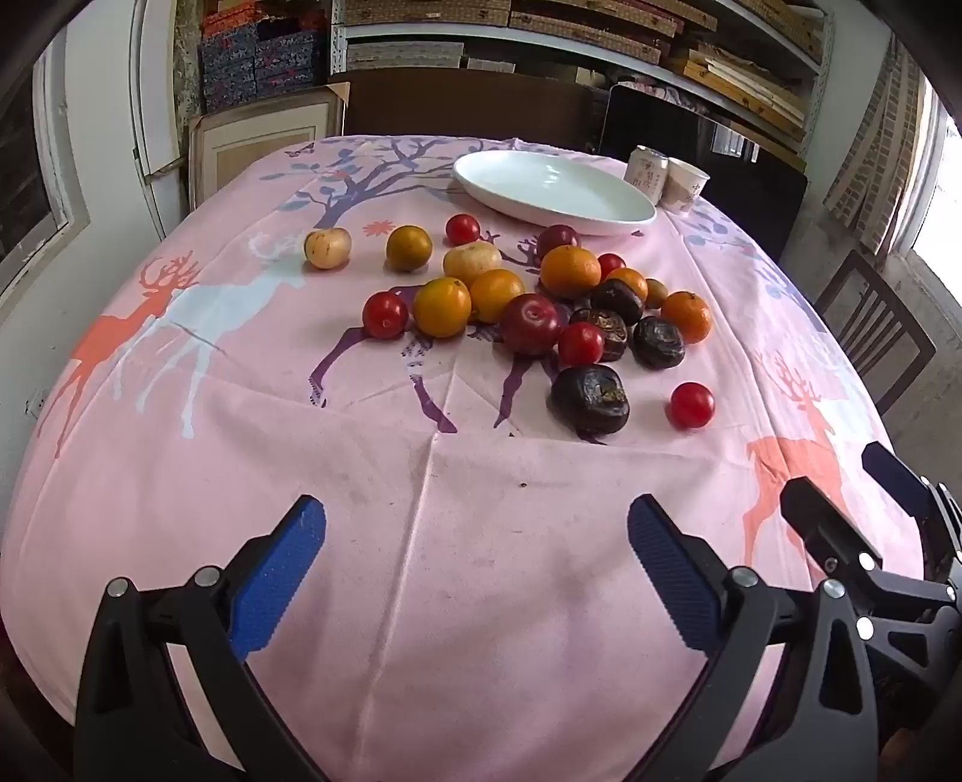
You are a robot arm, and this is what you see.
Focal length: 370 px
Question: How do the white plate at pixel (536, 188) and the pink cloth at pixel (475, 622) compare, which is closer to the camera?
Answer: the pink cloth

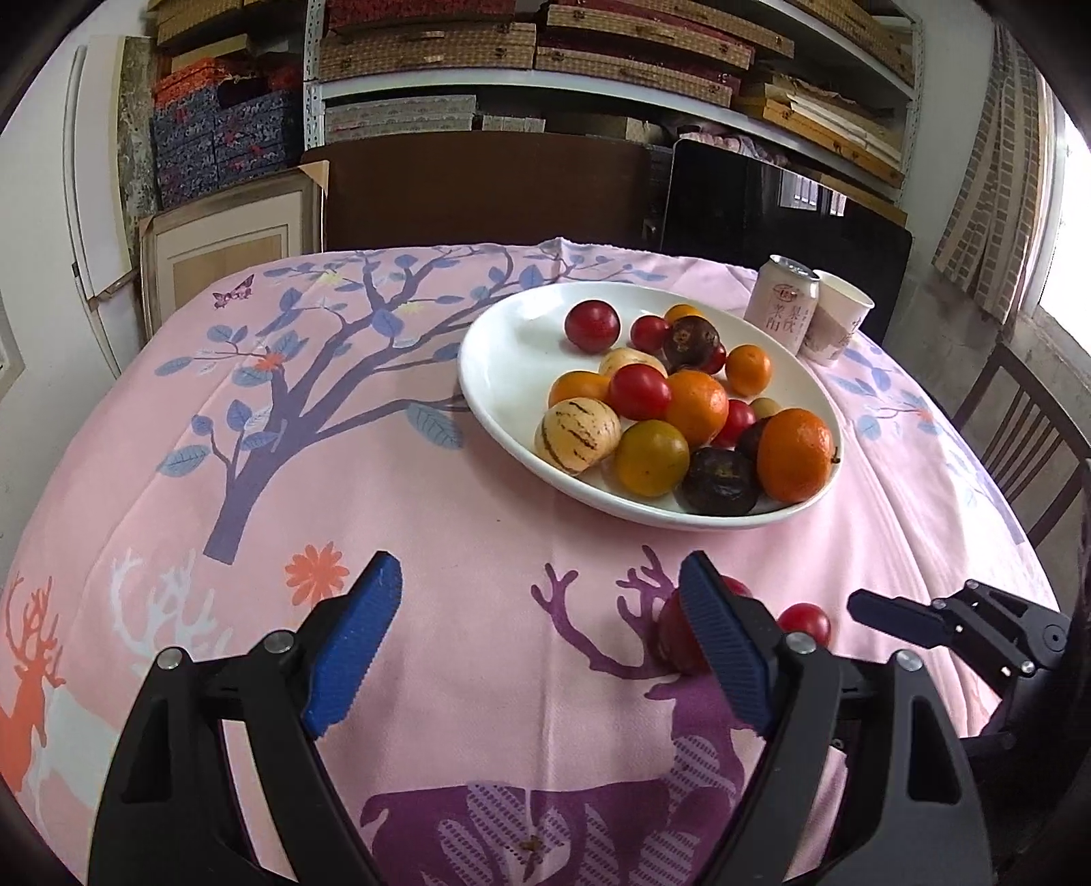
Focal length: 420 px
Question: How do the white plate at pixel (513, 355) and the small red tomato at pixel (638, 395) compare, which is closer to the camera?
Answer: the small red tomato

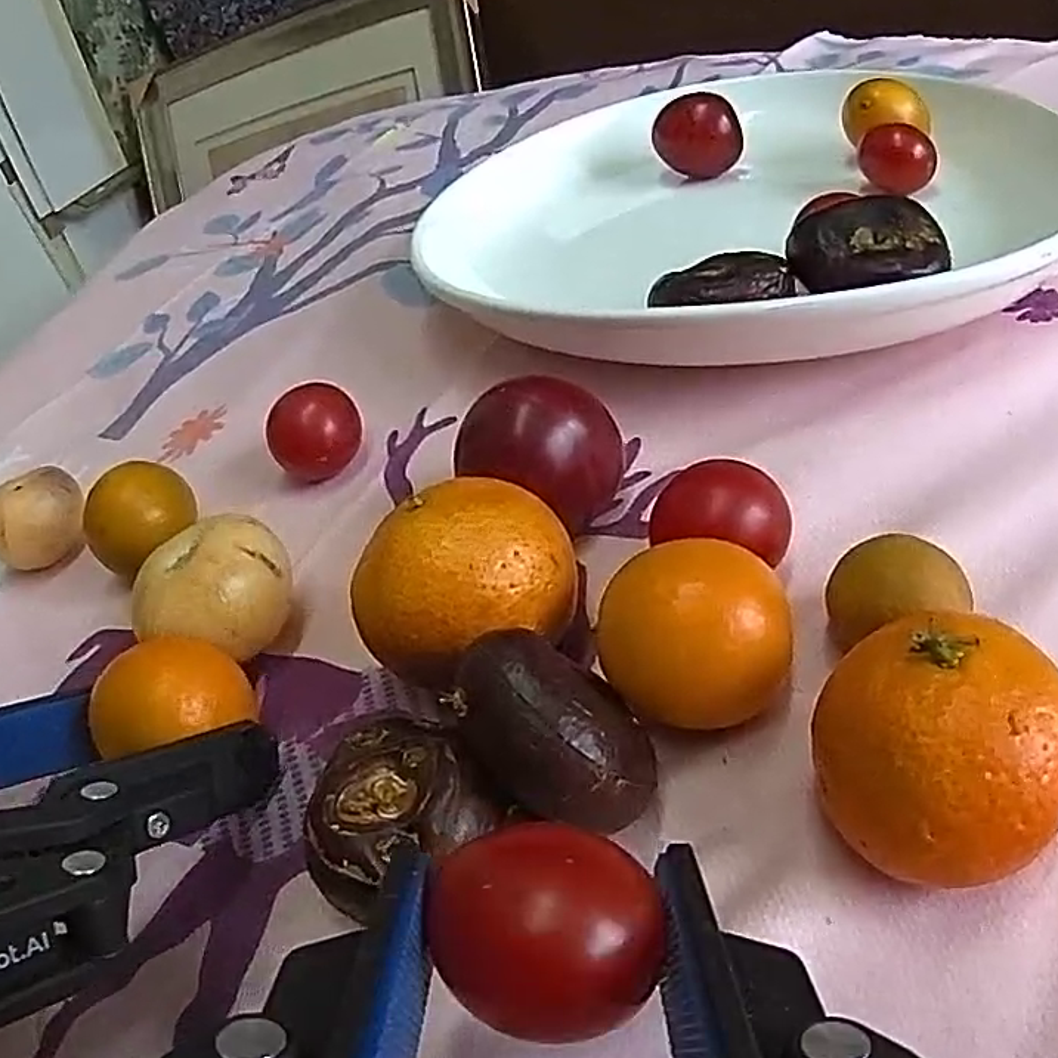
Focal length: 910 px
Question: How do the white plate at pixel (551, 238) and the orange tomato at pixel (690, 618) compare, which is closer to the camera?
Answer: the orange tomato

